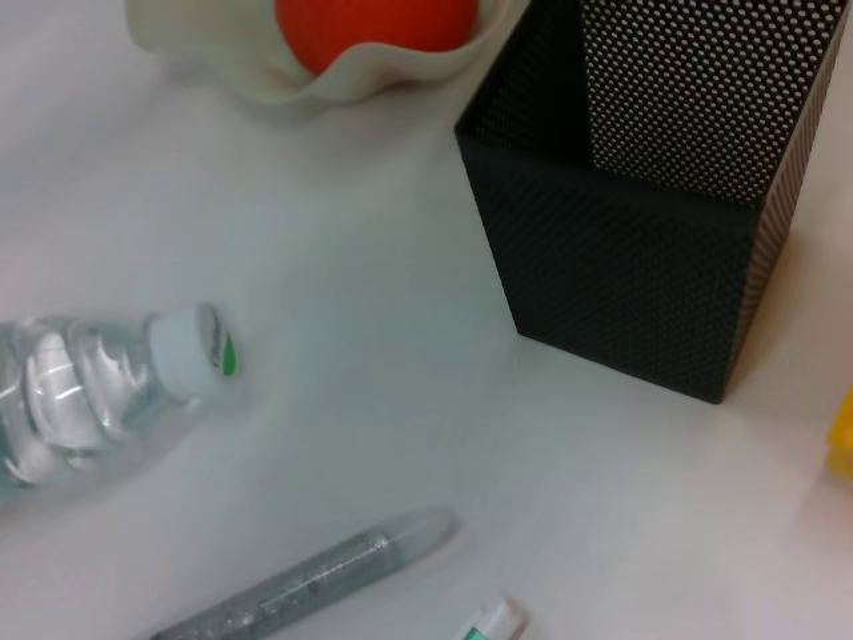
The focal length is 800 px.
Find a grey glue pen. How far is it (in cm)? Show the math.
Pixel: (307, 588)
Opposite edges: (296, 566), (318, 611)
Apparent size = √((318 − 296)² + (611 − 566)²) = 50 px
True size ≈ 1.5 cm
Depth = focal length × true size ÷ apparent size = 800 × 1.5 ÷ 50 = 24.0 cm
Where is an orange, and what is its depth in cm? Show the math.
Pixel: (375, 23)
Opposite edges: (285, 37), (468, 37)
Apparent size = 468 − 285 = 183 px
True size ≈ 7.5 cm
Depth = focal length × true size ÷ apparent size = 800 × 7.5 ÷ 183 = 32.8 cm
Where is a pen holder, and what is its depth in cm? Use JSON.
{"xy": [652, 254], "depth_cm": 19.3}
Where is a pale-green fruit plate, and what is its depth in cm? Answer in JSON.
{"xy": [321, 83], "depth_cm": 30.0}
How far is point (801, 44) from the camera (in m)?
0.207
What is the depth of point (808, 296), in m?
0.262
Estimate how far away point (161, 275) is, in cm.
32.9
